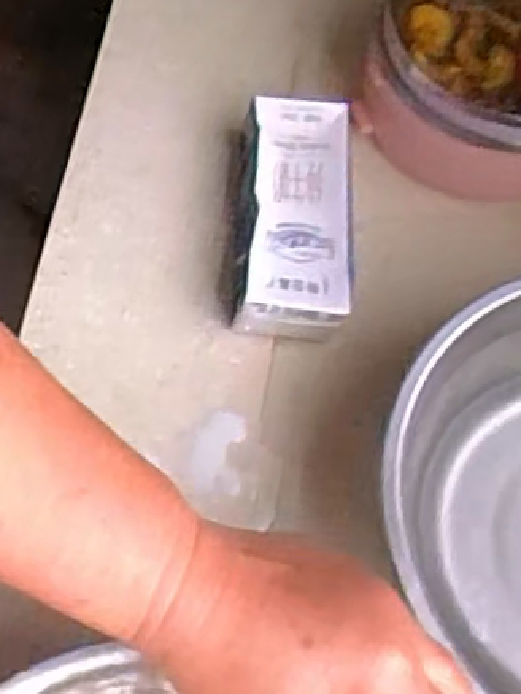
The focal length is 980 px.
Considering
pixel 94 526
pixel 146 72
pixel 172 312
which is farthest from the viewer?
pixel 146 72

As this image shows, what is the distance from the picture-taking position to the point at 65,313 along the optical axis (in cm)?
51.3

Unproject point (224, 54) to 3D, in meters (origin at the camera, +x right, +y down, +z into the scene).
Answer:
(-0.022, -0.183, 0.600)

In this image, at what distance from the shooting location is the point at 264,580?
342 mm

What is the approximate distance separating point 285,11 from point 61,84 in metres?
0.616

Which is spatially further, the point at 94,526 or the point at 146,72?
the point at 146,72

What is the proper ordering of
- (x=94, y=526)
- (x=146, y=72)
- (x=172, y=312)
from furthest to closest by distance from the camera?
(x=146, y=72)
(x=172, y=312)
(x=94, y=526)

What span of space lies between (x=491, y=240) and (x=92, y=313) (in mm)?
223

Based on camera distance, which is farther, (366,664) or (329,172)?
(329,172)

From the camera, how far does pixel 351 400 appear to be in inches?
20.45

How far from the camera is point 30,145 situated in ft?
4.072

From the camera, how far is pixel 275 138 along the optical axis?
21.02 inches

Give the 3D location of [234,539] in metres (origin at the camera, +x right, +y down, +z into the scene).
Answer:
(-0.010, 0.068, 0.354)

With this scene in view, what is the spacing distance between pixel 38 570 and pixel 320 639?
9.4 cm

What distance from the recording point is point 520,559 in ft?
1.592

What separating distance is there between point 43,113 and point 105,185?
718 millimetres

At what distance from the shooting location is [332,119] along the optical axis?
0.539 meters

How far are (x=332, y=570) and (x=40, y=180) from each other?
1022 millimetres

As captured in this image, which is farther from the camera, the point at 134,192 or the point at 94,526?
the point at 134,192

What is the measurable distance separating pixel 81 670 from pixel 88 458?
0.086 metres

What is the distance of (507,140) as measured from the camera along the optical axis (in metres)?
0.510

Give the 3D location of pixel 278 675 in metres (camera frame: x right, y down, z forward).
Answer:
(0.005, 0.105, 0.327)

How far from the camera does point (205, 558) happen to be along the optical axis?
1.109 feet
